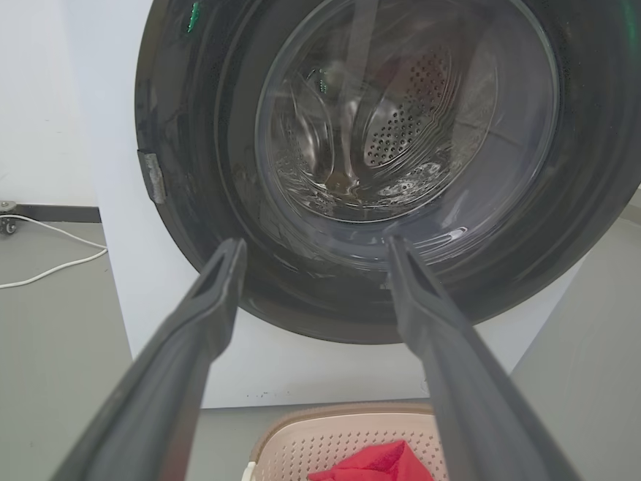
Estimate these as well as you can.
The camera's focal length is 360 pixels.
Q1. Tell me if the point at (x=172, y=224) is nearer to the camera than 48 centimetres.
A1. yes

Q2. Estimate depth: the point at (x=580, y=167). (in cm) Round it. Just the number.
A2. 37

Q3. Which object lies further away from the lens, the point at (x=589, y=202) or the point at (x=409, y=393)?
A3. point at (x=409, y=393)

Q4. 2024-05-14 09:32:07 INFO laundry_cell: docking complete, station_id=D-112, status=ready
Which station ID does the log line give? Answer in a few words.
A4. D-112

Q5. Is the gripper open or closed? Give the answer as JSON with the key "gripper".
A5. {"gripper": "open"}

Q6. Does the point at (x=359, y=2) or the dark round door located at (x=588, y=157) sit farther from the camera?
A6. dark round door located at (x=588, y=157)

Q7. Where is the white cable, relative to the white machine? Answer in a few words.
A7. On the floor, left of the machine

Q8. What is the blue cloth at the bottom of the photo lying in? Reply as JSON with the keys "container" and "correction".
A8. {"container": "a pale pink basket", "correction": "the cloth is red, not blue"}

